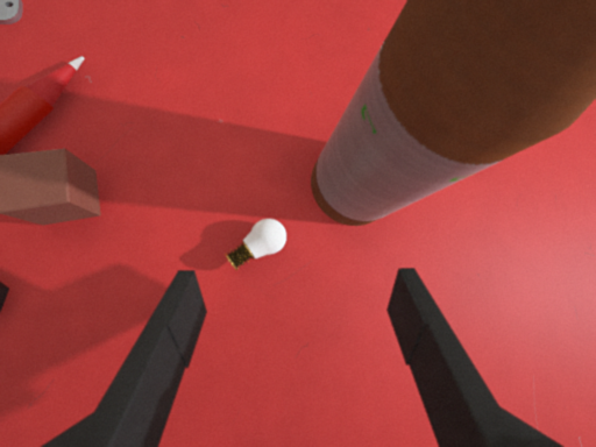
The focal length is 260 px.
Q1. How far is the bottle seen at (455, 99) located from the bulb seen at (259, 242) in metres? Digits only.
A1. 0.102

Q2. What is the distance between the camera and the bulb seen at (259, 242) in metres? Digits only.
A2. 0.136

Q3. How far into the scene is the bottle seen at (455, 99), counting from the camera in metres? Digits only.
A3. 0.061

Q4. How much further from the lens than the surface at (362, 99) is the block seen at (48, 187) in metres? Digits only.
A4. 0.025

Q5. How far is the surface at (92, 318) from me, looking through this camera in metres? Digits only.
A5. 0.130

Q6. depth check: the surface at (160, 6) vs the surface at (196, 226), which is farther
A6. surface at (160, 6)

Q7. Estimate the distance between the camera and the surface at (522, 242). Give it in metres. Digits only.
A7. 0.187

